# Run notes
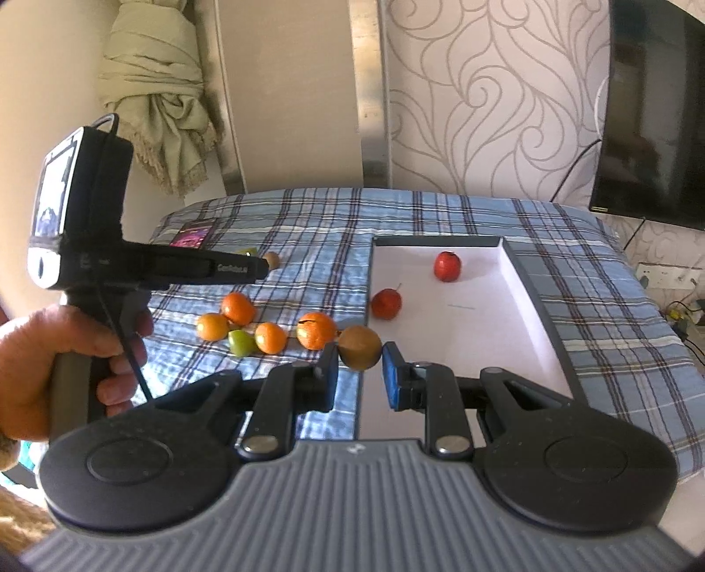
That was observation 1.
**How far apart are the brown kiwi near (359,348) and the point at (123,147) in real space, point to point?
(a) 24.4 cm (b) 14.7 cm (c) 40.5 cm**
(b)

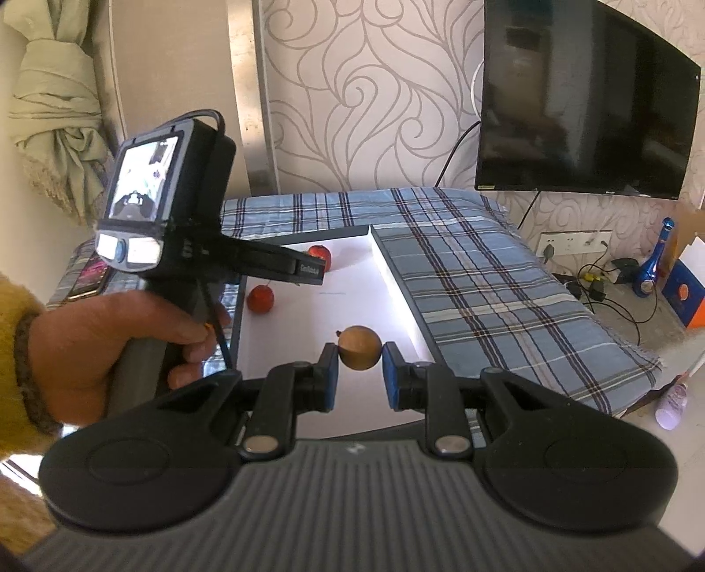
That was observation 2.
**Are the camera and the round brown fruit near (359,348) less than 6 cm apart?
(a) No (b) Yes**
(a)

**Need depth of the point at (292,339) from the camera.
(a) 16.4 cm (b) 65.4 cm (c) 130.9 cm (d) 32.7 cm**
(d)

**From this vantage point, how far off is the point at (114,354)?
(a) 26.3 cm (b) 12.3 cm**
(b)

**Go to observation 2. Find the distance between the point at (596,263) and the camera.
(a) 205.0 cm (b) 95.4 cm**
(b)

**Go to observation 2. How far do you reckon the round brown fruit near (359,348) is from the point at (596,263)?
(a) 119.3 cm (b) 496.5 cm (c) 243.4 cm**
(a)

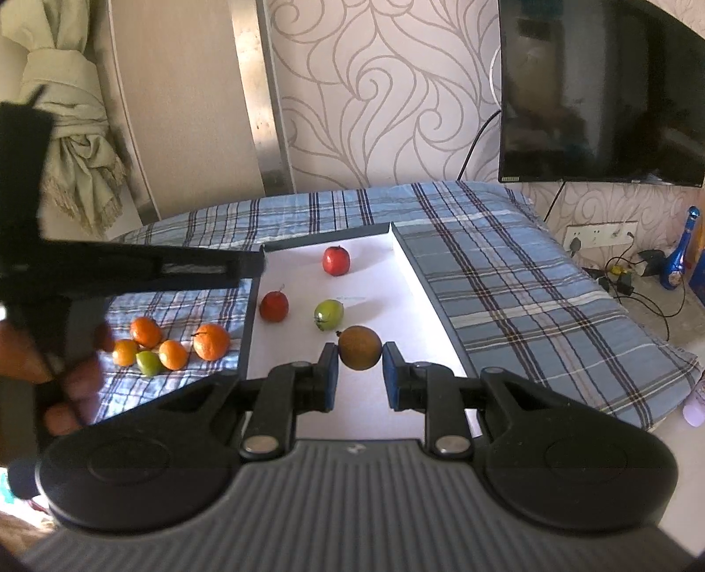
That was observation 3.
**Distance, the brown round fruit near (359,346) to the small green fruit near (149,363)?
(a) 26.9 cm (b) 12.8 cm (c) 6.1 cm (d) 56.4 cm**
(a)

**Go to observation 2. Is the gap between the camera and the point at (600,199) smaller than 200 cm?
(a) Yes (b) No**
(a)

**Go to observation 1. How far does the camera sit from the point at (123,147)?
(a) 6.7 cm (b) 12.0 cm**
(b)

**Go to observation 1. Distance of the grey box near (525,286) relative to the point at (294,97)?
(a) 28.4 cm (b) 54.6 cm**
(b)

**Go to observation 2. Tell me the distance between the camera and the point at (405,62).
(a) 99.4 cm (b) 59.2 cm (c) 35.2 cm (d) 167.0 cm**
(b)

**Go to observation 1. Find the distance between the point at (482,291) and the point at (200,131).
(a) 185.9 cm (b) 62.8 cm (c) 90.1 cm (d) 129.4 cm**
(b)

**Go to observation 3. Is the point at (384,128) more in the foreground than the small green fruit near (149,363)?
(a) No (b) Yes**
(a)

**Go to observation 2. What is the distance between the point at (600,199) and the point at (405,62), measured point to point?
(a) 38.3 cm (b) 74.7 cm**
(b)

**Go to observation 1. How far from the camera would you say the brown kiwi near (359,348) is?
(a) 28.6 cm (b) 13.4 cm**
(b)

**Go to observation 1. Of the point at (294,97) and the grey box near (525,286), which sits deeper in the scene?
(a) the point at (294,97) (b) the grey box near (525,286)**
(a)

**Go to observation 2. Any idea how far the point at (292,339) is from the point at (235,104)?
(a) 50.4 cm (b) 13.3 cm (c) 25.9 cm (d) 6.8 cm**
(a)

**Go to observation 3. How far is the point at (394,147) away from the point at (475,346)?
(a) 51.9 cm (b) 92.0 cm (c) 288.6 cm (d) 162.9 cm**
(a)

